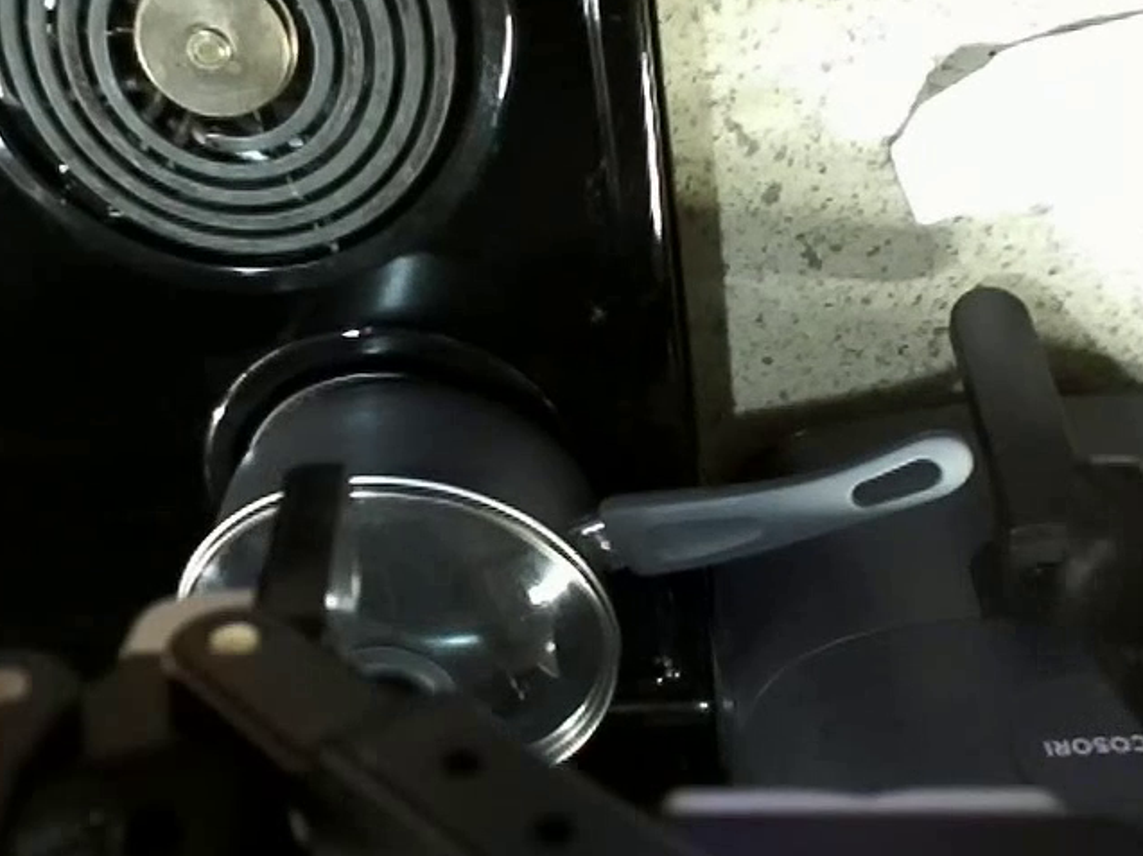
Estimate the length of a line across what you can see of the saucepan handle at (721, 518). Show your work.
Real span ~ 15.5 cm
Edge pixels: (581, 547), (972, 469)
Apparent span = sqrt((972 - 581)**2 + (547 - 469)**2) = 399 px
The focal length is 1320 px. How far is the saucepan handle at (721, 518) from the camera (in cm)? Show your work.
Distance = focal length * real span / apparent span = 1320 * 15.5 / 399 = 51.3 cm
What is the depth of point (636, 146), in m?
0.520
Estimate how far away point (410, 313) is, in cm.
58.2
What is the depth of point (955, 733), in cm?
49.9
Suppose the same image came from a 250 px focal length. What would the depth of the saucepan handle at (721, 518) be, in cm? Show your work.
Distance = focal length * real span / apparent span = 250 * 15.5 / 399 = 9.7 cm
